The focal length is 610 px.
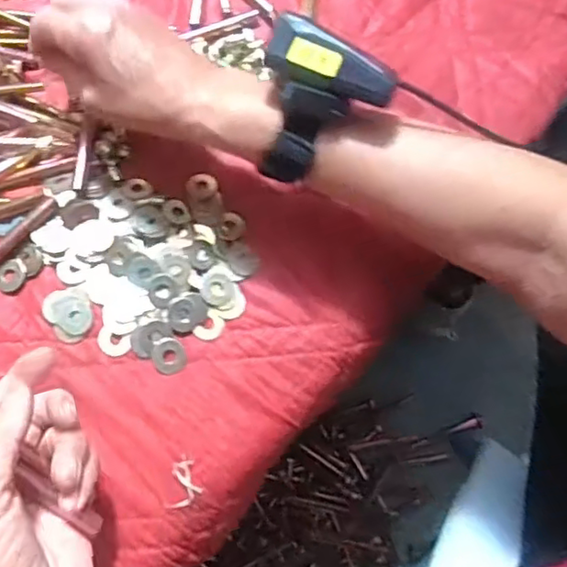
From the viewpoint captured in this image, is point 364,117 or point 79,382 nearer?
point 364,117

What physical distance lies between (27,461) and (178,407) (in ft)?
0.33

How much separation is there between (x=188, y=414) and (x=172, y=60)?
0.22 metres

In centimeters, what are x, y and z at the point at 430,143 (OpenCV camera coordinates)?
(7.5, -7.4, 32.2)

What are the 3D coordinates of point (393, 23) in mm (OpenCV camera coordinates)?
(83, -201, 456)

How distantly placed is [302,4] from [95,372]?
313 mm

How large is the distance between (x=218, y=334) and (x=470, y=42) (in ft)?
0.95

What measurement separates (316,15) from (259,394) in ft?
0.94

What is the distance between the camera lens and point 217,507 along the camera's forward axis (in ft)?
1.30

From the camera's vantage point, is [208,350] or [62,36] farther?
[208,350]

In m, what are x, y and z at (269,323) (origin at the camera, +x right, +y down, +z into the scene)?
(-0.012, 0.024, 0.410)

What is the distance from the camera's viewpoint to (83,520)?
32.4 centimetres

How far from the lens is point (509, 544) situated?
514 mm

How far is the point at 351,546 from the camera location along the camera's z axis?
0.76 m

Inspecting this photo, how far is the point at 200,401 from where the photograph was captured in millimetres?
396

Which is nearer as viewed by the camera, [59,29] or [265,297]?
[59,29]

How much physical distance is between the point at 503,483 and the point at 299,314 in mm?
237

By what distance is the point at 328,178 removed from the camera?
1.097 ft

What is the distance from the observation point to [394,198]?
33.3 cm

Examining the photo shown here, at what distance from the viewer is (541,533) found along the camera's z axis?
20.72 inches

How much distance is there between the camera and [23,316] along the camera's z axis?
1.286 feet
